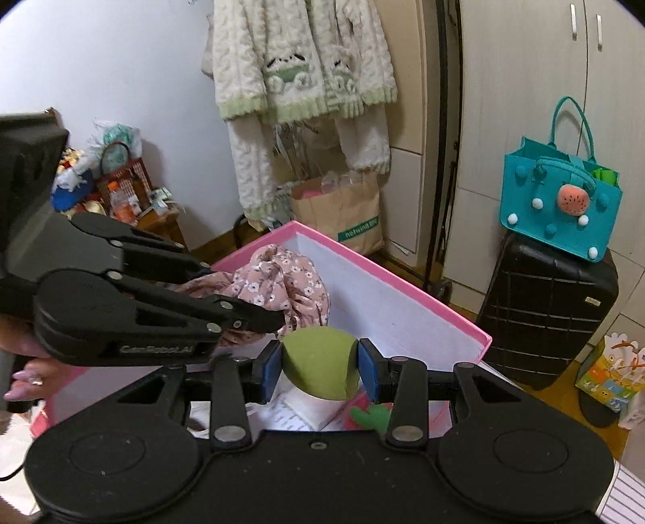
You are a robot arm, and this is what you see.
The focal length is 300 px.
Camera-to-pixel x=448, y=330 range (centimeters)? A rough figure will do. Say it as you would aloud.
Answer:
nineteen centimetres
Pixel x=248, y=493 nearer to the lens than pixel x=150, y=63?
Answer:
yes
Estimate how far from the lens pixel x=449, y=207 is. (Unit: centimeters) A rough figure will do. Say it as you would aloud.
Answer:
ninety-five centimetres
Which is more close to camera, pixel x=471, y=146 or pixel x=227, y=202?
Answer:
pixel x=471, y=146
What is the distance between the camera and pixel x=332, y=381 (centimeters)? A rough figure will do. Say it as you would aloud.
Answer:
thirteen centimetres
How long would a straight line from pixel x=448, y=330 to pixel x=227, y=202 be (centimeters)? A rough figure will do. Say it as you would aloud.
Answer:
one hundred forty-four centimetres
